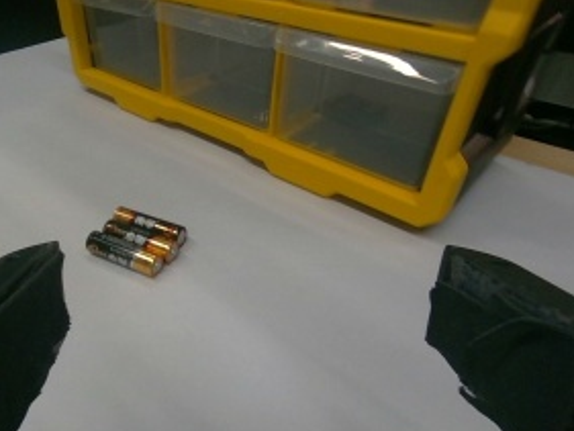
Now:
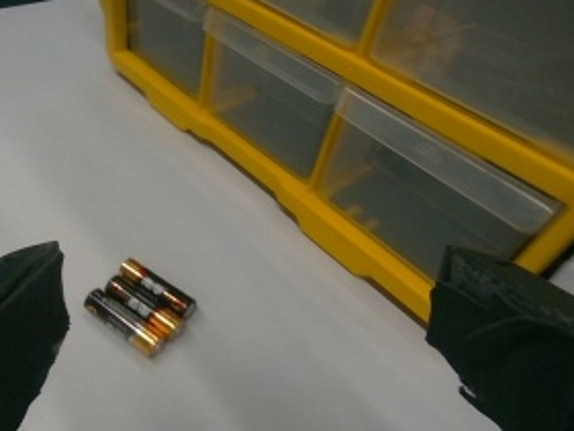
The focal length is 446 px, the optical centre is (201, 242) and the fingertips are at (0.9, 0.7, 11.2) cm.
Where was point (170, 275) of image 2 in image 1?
[158, 214]
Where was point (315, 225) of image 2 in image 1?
[281, 163]
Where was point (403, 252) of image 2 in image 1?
[362, 163]
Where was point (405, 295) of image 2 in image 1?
[374, 199]
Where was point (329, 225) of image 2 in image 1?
[294, 158]
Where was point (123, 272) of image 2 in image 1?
[117, 217]
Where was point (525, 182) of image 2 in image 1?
[434, 57]
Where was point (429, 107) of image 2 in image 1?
[350, 22]
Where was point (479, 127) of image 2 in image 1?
[389, 25]
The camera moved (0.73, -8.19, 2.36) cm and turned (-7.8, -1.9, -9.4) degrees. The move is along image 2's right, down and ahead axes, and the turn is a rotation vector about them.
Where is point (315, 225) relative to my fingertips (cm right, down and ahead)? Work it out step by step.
Same point in image 1: (281, 163)
Lens distortion: small
Without the rotation = (281, 163) rotated by (7.8, 1.9, 9.4) degrees = (317, 114)
Parallax in y = 114 - 225 = -111 px
Pixels from centre = 114 - 242 = -128 px
Depth = (focal length · move down - pixels from centre · move ahead) / parallax = (446 · (-8.19) - (-128) · 2.36) / (-111) = (-3652.74 - (-302.08)) / (-111) = -3350.66 / (-111) = 30.2 cm
Right of the camera = (x - centre x) · depth / focal length = (315 - 201) · 30.2 / 446 = 7.7 cm
Down from the camera = (y - centre y) · depth / focal length = (225 - 242) · 30.2 / 446 = -1.2 cm
From the fingertips = (right, down, depth) - fingertips = (7.7, -1.2, 30.2) - (0.9, 0.7, 11.2) = (6.8, -1.9, 19.0) cm
Between the fingers? no
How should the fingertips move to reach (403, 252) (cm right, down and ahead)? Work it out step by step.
Same point in image 1: (362, 163)
Lens distortion: small
Without the rotation = (362, 163) rotated by (7.8, 1.9, 9.4) degrees = (400, 128)
Parallax in y = 128 - 252 = -124 px
Pixels from centre = 128 - 242 = -114 px
Depth = (focal length · move down - pixels from centre · move ahead) / parallax = (446 · (-8.19) - (-114) · 2.36) / (-124) = (-3652.74 - (-269.04)) / (-124) = -3383.7 / (-124) = 27.3 cm
Right of the camera = (x - centre x) · depth / focal length = (403 - 201) · 27.3 / 446 = 12.4 cm
Down from the camera = (y - centre y) · depth / focal length = (252 - 242) · 27.3 / 446 = 0.6 cm
From the fingertips = (right, down, depth) - fingertips = (12.4, 0.6, 27.3) - (0.9, 0.7, 11.2) = (11.5, -0.1, 16.1) cm
Between the fingers? no
